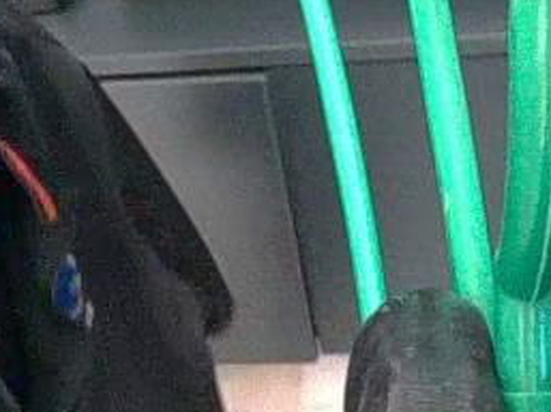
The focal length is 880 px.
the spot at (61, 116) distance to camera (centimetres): 36.4
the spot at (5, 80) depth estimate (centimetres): 34.0
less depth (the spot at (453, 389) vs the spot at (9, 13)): spot at (453, 389)
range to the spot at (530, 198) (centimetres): 7.3
